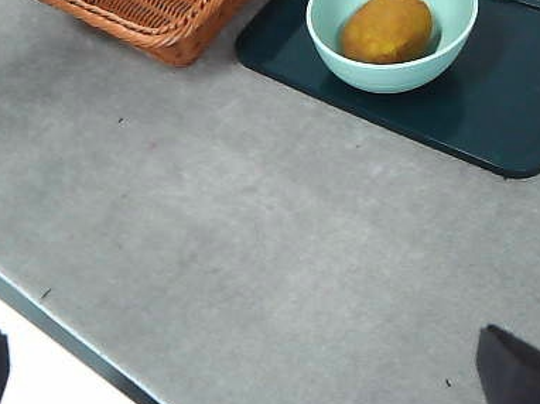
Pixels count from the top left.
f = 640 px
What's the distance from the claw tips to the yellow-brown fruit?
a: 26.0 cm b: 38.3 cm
b
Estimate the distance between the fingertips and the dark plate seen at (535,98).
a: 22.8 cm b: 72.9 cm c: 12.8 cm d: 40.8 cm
d
